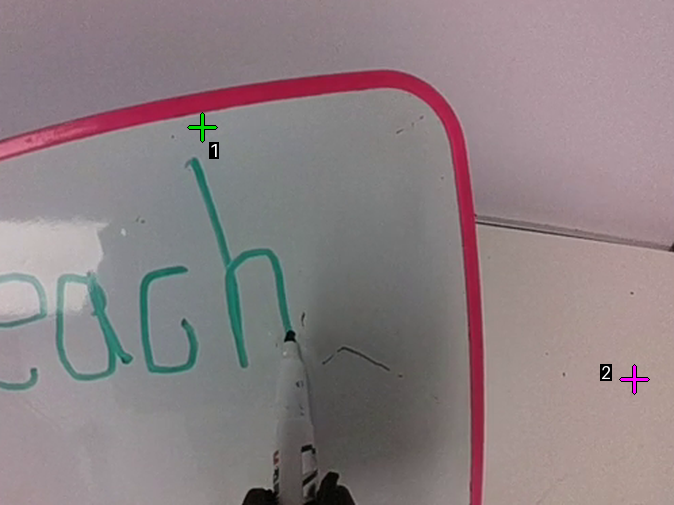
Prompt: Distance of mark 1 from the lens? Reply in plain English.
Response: Around 5 in.

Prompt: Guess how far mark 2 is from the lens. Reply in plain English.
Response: About 14 in from the camera.

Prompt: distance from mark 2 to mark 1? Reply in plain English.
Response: Roughly 16 in.

